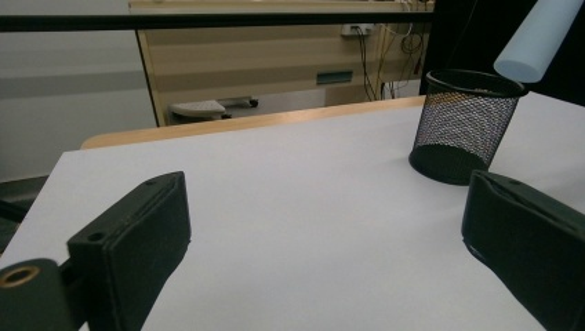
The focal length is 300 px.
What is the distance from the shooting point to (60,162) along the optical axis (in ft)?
1.089

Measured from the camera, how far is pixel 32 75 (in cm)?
108.2

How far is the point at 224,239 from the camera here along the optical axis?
0.236 metres

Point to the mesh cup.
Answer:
(462,124)

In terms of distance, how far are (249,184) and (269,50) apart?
1.225m

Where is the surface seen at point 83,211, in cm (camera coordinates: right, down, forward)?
(-18.3, 4.0, 26.0)

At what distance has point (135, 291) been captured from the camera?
0.214ft

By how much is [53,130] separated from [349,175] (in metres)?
1.341

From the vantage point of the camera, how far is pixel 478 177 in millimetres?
86

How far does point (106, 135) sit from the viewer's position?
43.6cm

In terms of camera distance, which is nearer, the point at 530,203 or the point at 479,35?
the point at 530,203

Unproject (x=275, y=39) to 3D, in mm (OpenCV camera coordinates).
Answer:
(-83, -581, 1374)

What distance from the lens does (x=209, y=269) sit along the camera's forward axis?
0.689ft

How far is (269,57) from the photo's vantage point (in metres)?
1.412

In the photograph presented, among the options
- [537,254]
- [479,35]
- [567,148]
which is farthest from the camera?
[479,35]

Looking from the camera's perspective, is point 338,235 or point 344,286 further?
point 338,235

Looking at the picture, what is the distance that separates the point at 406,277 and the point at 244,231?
0.126 metres

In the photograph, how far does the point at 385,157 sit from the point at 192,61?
117.9cm
